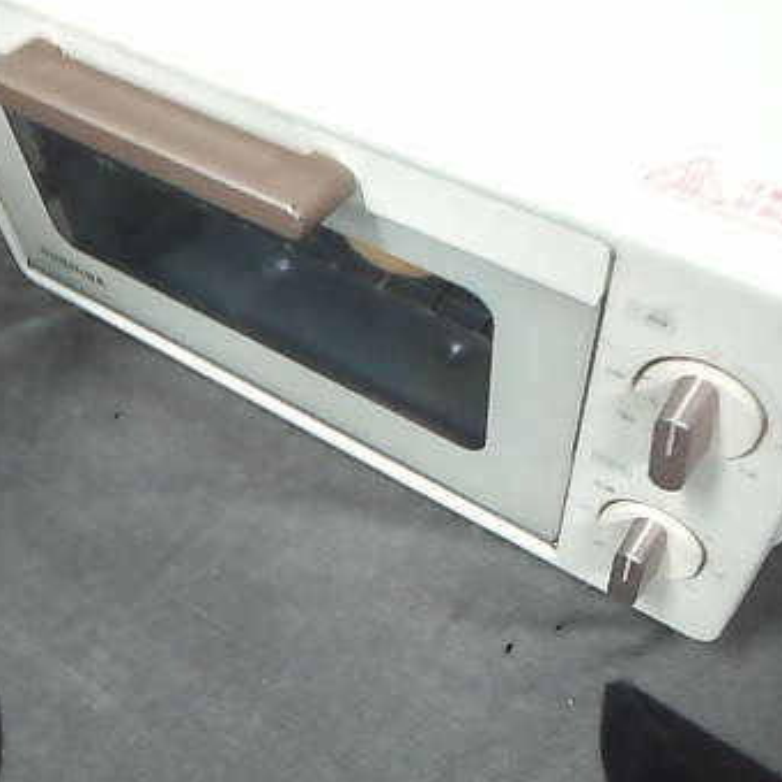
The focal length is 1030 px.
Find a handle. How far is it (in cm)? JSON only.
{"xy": [267, 185], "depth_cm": 29.9}
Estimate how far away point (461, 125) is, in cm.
28.5
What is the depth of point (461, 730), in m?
0.400
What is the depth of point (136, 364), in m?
0.519
